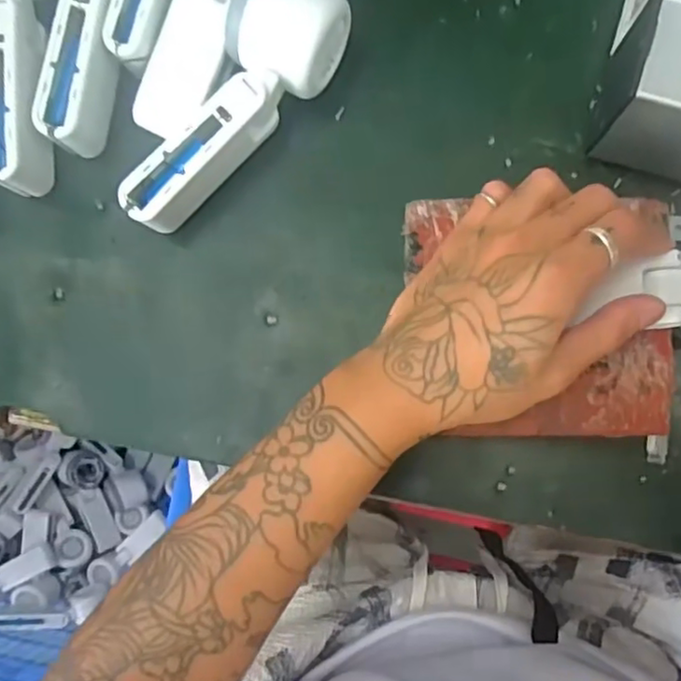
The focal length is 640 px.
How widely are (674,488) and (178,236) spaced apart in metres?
0.340

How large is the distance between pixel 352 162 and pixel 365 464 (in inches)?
7.80

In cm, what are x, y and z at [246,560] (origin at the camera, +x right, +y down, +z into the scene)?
(-4.3, 10.3, 29.1)

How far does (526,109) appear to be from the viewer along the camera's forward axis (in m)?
0.401

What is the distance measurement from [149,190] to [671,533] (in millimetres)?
370

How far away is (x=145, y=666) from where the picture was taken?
0.284m

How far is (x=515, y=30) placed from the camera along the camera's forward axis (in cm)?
40.7

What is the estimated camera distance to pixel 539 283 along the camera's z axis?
27.7 cm

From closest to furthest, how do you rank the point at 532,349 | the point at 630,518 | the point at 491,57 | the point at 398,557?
1. the point at 532,349
2. the point at 630,518
3. the point at 491,57
4. the point at 398,557

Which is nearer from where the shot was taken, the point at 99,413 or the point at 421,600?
the point at 99,413

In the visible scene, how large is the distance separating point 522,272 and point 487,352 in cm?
3.9

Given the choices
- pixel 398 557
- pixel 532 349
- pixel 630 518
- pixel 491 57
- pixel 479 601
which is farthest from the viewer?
pixel 398 557

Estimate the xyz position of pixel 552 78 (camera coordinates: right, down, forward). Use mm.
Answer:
(133, -160, 402)

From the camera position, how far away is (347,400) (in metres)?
0.299

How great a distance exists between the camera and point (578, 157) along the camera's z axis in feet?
1.290

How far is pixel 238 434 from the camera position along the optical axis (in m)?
0.392

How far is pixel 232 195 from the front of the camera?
403 millimetres

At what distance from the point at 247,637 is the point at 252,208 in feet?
0.809

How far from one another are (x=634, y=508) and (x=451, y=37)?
0.312m

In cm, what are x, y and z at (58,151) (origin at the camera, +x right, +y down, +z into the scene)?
(-17.0, -11.3, 41.1)

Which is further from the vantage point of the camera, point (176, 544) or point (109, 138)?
point (109, 138)

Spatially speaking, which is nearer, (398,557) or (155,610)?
(155,610)

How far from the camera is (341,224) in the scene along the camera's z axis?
0.396m
